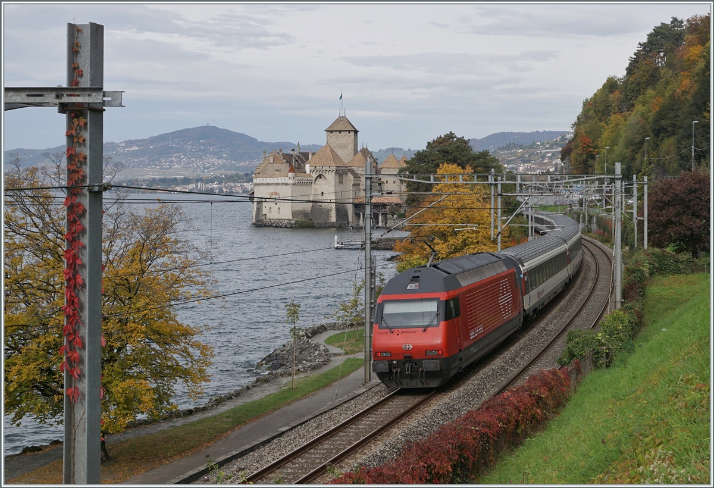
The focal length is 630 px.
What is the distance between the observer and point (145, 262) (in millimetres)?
20250

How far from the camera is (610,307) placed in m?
30.2

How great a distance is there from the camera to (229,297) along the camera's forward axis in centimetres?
5456

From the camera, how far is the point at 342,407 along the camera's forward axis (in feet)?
57.3

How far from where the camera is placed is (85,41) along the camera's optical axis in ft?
26.8

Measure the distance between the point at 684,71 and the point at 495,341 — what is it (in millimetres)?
72771

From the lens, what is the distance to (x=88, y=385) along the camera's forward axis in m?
8.34

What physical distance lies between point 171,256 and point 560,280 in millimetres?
22382

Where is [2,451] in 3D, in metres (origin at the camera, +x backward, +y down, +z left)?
(-8.32, 2.75, 4.71)

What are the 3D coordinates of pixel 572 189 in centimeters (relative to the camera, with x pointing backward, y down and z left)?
(-5119, -445, -1756)

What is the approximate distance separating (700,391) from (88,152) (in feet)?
32.7

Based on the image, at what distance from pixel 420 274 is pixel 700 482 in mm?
10996

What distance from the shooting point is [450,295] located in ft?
57.5

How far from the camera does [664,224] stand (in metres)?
35.1

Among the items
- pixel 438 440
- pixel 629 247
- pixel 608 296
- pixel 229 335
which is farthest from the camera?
pixel 629 247

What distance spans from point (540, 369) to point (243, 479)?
1097 centimetres

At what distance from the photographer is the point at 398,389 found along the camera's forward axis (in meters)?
18.1

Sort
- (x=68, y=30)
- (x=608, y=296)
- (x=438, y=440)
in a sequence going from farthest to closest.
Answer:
(x=608, y=296) → (x=438, y=440) → (x=68, y=30)

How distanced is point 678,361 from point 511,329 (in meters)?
11.3

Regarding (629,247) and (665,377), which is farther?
(629,247)

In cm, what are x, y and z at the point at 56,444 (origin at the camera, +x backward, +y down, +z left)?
(-2167, 694, 1040)

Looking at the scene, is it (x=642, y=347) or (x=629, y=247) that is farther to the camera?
(x=629, y=247)

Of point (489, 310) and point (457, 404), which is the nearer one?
point (457, 404)
